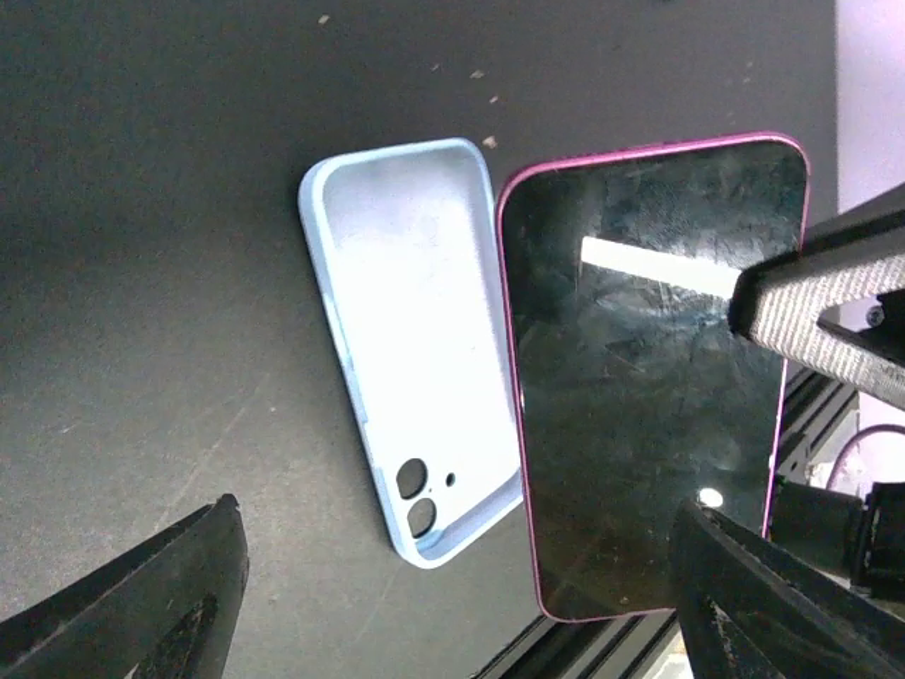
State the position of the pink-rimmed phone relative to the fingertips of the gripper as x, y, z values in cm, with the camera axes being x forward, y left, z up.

(4.9, -5.0, 1.6)

